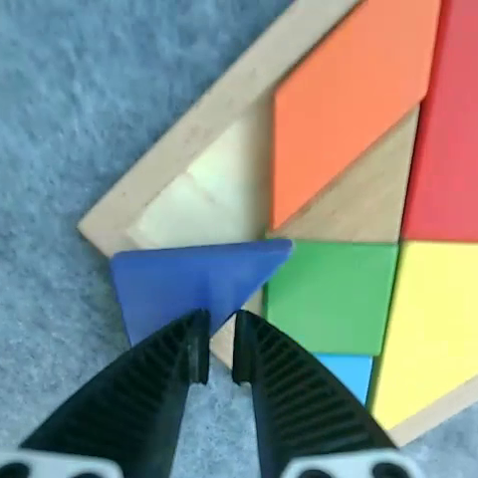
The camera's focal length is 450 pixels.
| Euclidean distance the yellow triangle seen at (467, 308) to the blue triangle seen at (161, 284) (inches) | 3.3 |
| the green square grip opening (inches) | 1.3 |
